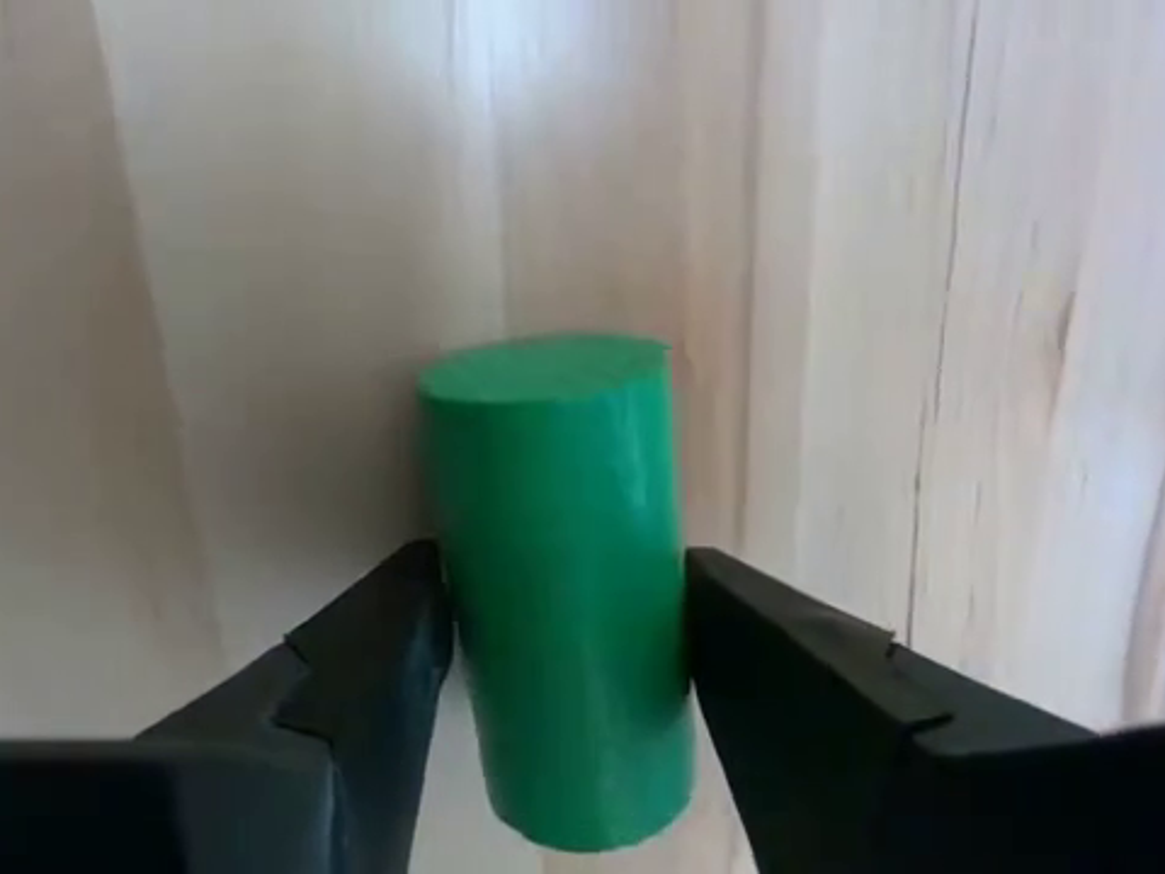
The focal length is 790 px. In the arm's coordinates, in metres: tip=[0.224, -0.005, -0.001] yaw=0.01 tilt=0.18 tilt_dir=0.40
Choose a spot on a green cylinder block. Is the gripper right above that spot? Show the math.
Green cylinder block: pixel (557, 583)
Where the gripper would land: (572, 577)
Error right in the picture: about -0.007 m
Error up in the picture: about 0.008 m
Picture right, in the arm's axes = (cos(yaw), sin(yaw)) = (cos(0.01), sin(0.01)) = (1.000, 0.010)
Picture up, in the arm's axes = (-sin(yaw), cos(yaw)) = (-0.010, 1.000)
Move = error right * picture right + error up * picture up = -0.007 * (1.000, 0.010) + 0.008 * (-0.010, 1.000) = (-0.007, 0.008) m
New position = tip + move = (0.224, -0.005) + (-0.007, 0.008) = (0.217, 0.003) m
Length of the move = sqrt((-0.007)^2 + 0.008^2) = 0.011 m
Lined up (within 0.02 m)? 0.011 < 0.02, so yes
